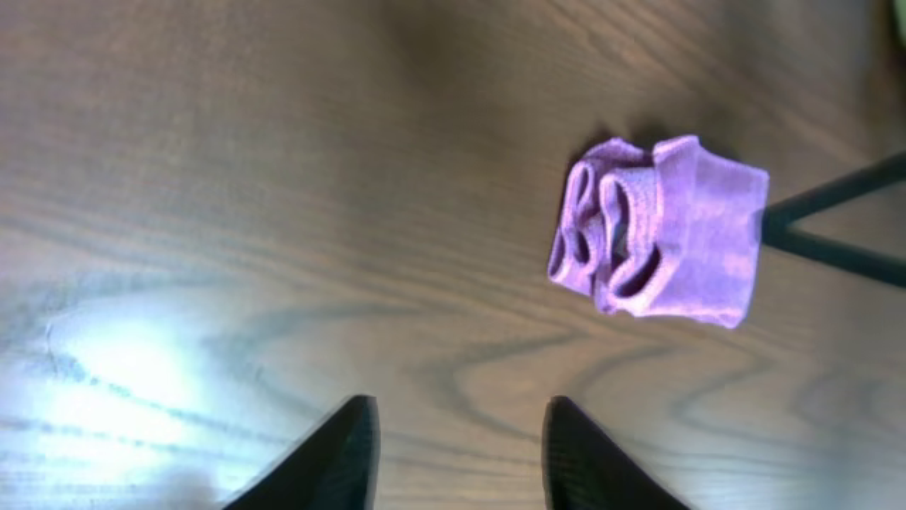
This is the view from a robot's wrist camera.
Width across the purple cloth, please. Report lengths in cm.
10.8
